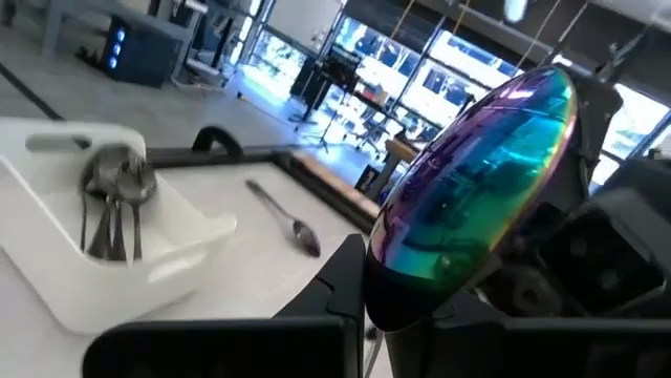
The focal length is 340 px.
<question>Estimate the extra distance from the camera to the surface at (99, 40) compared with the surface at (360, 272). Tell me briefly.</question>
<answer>By about 8.6 feet.</answer>
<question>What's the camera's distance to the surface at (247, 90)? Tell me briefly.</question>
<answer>Estimated at 12.4 feet.</answer>
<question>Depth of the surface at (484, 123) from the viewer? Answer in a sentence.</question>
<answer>It's 0.2 feet away.</answer>
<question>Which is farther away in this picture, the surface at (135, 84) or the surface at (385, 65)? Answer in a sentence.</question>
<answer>That would be the surface at (385, 65).</answer>
